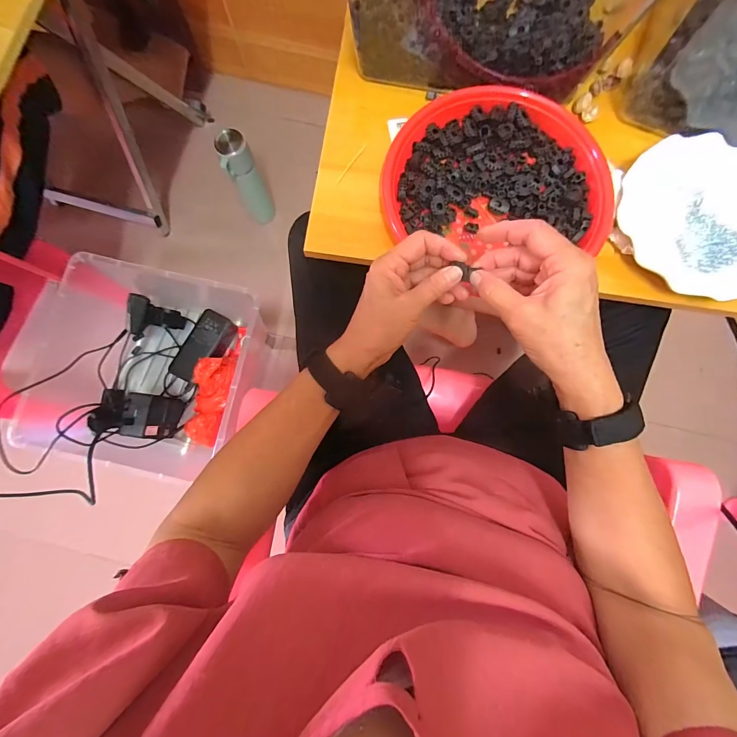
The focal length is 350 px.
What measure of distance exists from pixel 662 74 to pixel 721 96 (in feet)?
0.235

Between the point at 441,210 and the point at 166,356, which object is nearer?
the point at 441,210

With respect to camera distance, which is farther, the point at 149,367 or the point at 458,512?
the point at 149,367

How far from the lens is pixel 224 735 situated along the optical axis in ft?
0.527

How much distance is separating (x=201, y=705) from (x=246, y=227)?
1026 mm

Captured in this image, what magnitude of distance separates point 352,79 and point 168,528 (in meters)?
0.535

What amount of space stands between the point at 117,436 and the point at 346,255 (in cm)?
49.0

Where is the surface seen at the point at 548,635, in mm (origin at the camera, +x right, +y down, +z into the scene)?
(111, 165, 216)

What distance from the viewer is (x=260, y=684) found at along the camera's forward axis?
0.584ft

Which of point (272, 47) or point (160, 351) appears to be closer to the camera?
point (160, 351)

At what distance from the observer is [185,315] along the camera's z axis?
0.676 m

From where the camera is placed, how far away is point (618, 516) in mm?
269

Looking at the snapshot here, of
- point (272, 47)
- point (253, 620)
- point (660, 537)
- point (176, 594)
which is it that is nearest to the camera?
point (253, 620)

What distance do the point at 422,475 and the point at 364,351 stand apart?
0.145 meters

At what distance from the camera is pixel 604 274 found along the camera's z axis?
39.7cm

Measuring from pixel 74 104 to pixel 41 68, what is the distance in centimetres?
7.9

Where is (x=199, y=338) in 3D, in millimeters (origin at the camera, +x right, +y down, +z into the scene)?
(-304, -55, 628)

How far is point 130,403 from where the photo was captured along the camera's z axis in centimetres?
56.8

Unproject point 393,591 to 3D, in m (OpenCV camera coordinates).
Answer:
(0.016, 0.146, 0.229)

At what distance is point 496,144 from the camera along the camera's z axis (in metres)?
0.394

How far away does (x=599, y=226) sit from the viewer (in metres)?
0.374

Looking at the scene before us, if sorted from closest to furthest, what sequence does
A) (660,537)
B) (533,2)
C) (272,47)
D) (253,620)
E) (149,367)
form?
(253,620) < (660,537) < (533,2) < (149,367) < (272,47)

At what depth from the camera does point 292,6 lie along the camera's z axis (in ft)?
2.609
